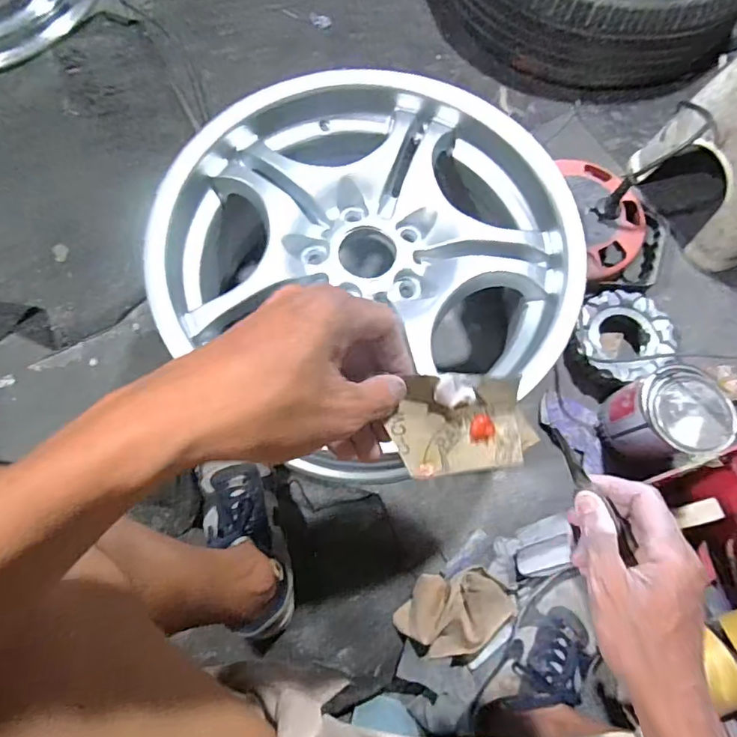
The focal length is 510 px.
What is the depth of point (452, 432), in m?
0.286
